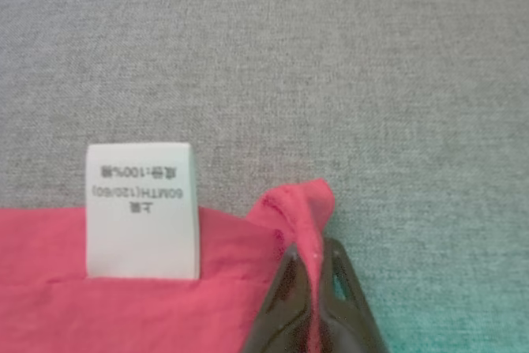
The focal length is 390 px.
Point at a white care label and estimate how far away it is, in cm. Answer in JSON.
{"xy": [142, 231], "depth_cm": 9.1}
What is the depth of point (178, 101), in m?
0.13
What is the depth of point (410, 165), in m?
0.12
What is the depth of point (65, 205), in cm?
11.3
